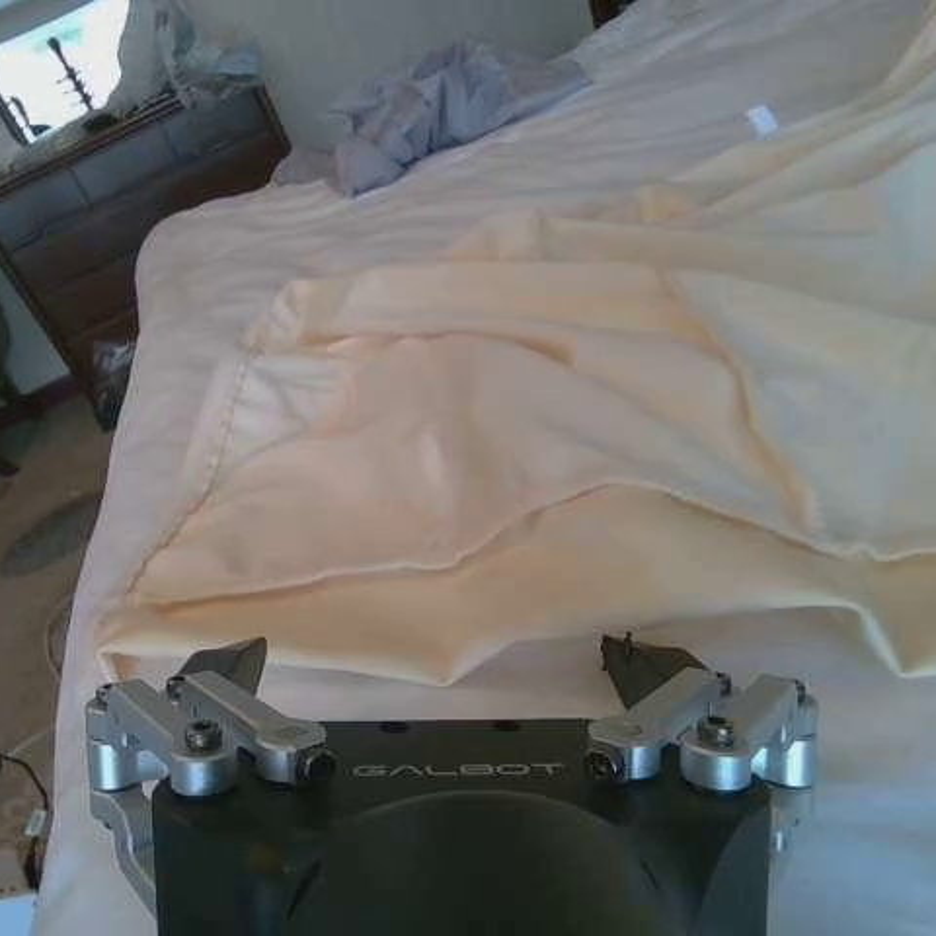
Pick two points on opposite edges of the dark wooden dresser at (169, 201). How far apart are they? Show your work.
True size ≈ 112.7 cm
Opposite edges: (26, 297), (280, 127)
Size in the image = √((280 − 26)² + (297 − 127)²) = 306 px
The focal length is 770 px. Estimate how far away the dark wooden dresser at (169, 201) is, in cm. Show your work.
Depth = focal length × true size ÷ size in the image = 770 × 112.7 ÷ 306 = 283.6 cm
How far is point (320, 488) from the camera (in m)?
0.338
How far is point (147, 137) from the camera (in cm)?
272.2
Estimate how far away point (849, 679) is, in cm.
18.9
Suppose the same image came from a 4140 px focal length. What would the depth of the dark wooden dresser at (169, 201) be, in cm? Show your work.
Depth = focal length × true size ÷ size in the image = 4140 × 112.7 ÷ 306 = 1524.8 cm
